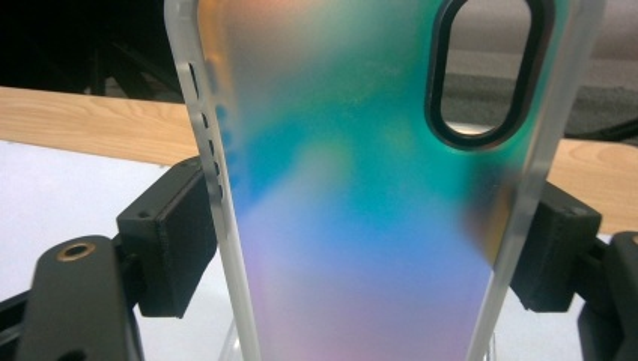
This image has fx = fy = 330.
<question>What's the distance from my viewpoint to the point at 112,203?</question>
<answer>Roughly 28.3 centimetres from the viewpoint.</answer>
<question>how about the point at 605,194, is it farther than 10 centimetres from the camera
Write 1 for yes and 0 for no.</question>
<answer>1</answer>
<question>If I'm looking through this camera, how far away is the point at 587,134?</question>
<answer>It's roughly 115.2 centimetres from the lens.</answer>
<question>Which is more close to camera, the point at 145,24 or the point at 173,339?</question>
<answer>The point at 173,339 is closest.</answer>
